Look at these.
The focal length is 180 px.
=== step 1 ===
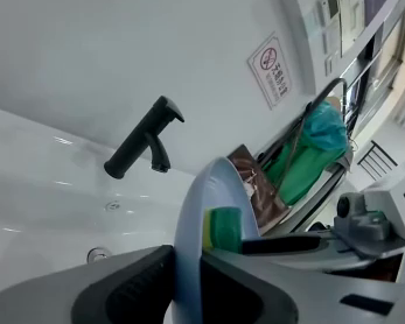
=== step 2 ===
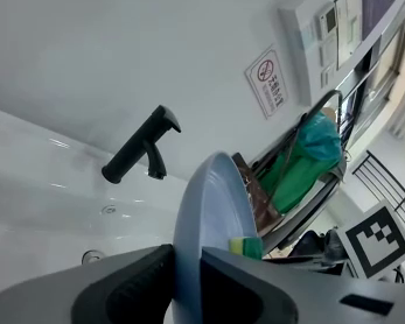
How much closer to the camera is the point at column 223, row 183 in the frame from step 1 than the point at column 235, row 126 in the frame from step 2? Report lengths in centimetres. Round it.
38cm
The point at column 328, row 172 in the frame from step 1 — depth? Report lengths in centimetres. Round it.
75cm
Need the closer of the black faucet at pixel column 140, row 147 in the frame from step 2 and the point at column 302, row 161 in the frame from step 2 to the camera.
the black faucet at pixel column 140, row 147 in the frame from step 2
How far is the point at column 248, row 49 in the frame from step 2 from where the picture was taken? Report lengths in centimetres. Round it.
40cm
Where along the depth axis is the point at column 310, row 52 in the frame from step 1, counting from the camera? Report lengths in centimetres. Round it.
45cm
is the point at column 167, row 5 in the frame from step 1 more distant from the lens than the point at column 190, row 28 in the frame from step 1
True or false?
false
